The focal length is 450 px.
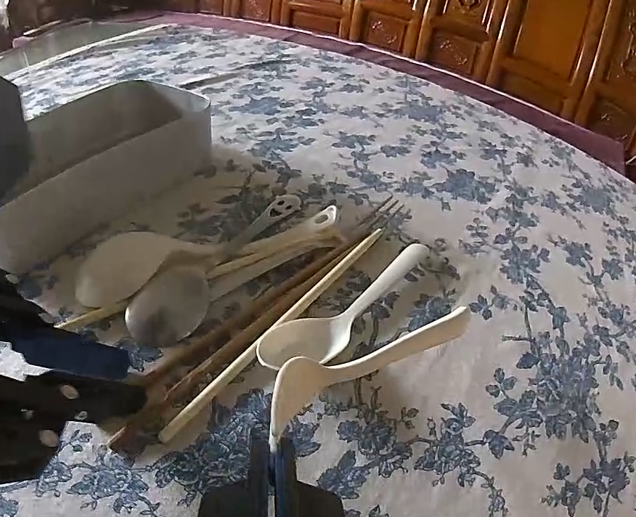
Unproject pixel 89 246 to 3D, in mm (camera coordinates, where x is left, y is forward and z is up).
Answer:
(151, 273, 13)

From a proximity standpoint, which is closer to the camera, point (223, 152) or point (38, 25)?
point (223, 152)

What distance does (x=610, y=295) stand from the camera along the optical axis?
0.312 meters

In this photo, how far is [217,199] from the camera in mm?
326

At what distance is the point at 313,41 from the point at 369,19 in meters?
0.220

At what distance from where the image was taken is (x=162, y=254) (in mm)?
247

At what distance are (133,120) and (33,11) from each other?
1667 millimetres

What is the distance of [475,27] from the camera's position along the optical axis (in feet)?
3.619

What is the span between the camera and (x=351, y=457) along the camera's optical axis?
18.7 cm

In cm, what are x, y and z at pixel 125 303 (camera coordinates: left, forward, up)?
(10.8, 23.4, -2.3)

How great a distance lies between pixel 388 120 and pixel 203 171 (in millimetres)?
230

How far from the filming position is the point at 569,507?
0.175 m

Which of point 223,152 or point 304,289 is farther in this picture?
point 223,152

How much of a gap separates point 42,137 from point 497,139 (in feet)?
1.590

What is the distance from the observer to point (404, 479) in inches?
7.12

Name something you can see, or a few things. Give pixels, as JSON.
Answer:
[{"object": "white plastic fork", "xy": [406, 344]}]

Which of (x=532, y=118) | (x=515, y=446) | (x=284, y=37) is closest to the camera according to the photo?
(x=515, y=446)

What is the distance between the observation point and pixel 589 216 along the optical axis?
40.5 cm
